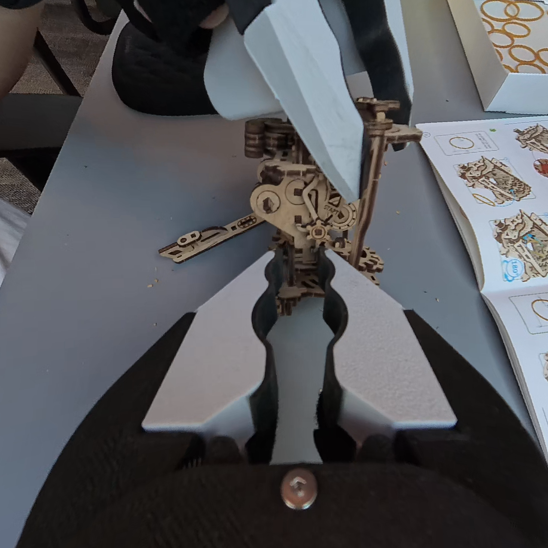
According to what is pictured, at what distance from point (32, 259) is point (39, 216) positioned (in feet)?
0.113

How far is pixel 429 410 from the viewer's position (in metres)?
0.062

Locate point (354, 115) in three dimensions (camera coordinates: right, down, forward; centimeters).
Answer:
(2.8, -5.3, 9.9)

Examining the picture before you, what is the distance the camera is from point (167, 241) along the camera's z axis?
213mm

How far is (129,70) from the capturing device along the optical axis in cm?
25.9

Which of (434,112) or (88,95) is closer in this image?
(434,112)

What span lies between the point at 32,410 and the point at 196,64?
0.262 metres

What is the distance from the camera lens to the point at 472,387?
6.6 centimetres

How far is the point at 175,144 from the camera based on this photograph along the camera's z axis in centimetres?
25.0

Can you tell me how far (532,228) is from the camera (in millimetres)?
182

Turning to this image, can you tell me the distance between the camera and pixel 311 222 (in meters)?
0.134

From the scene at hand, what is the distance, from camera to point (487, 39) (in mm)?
242

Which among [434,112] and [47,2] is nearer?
[434,112]

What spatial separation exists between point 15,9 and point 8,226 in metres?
0.150

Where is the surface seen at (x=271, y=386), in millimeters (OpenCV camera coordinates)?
(0, 28, 74)

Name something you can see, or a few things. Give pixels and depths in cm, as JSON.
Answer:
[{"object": "long slotted lever", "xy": [209, 240], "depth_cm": 20.5}]

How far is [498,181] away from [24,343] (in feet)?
1.060

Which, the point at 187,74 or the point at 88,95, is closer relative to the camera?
the point at 187,74
